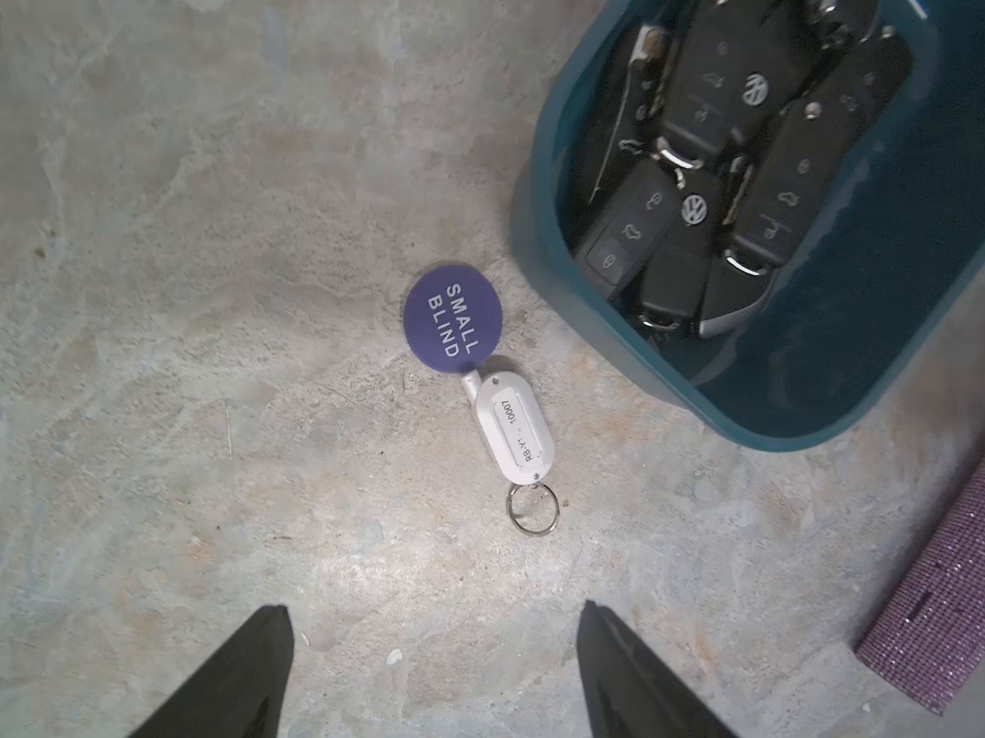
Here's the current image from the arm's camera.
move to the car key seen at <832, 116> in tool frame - Right 167 mm; up 105 mm; forward 142 mm
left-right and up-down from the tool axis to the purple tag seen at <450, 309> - Right 6 mm; up 32 mm
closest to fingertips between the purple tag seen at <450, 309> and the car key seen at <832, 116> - The purple tag
